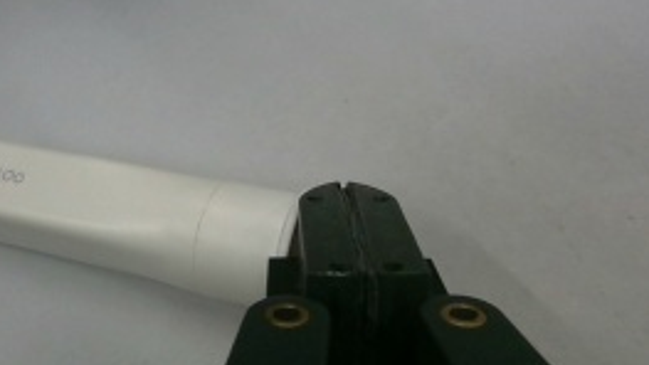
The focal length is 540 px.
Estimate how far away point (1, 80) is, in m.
0.164
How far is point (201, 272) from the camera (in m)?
0.094
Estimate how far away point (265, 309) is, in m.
0.070
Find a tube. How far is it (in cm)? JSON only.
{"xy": [97, 218], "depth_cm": 11.0}
